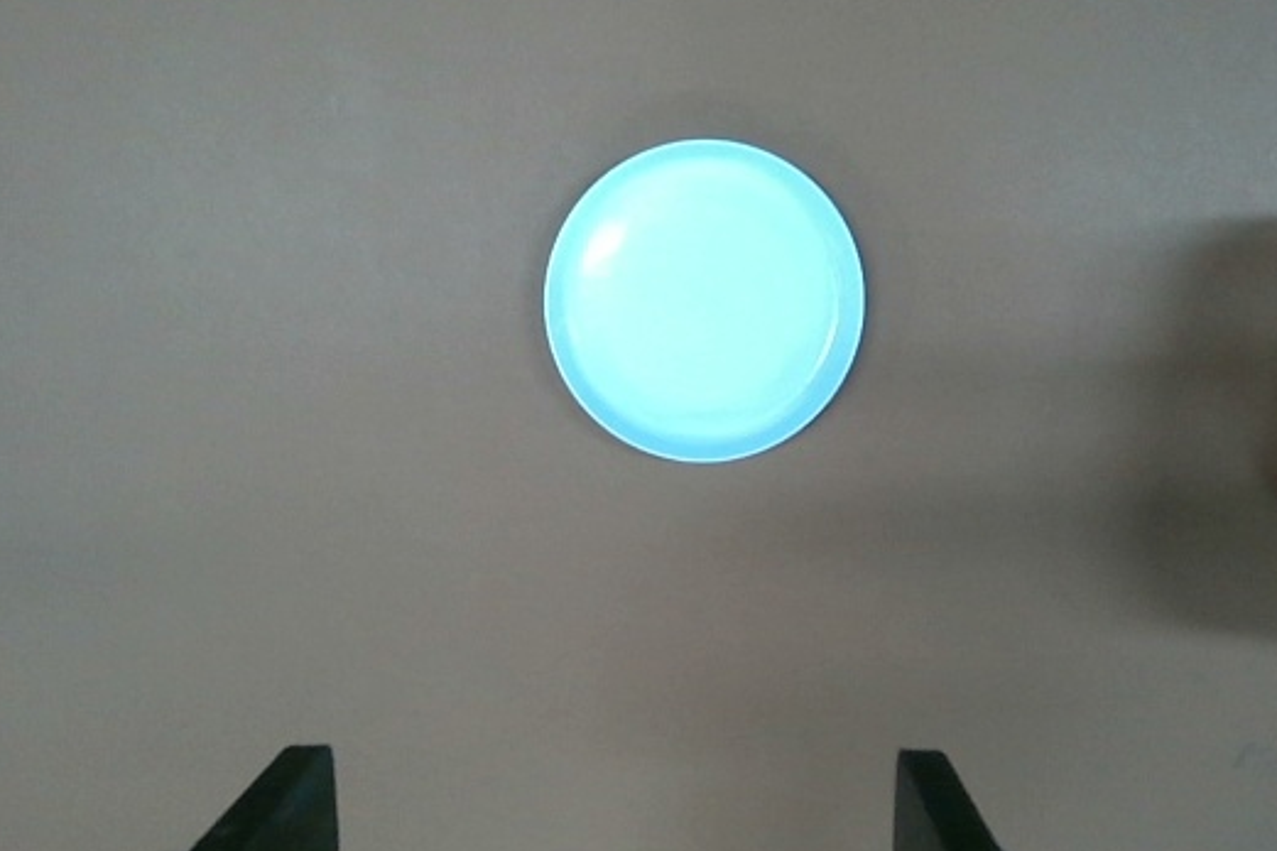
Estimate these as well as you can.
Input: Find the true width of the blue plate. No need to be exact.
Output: 19cm
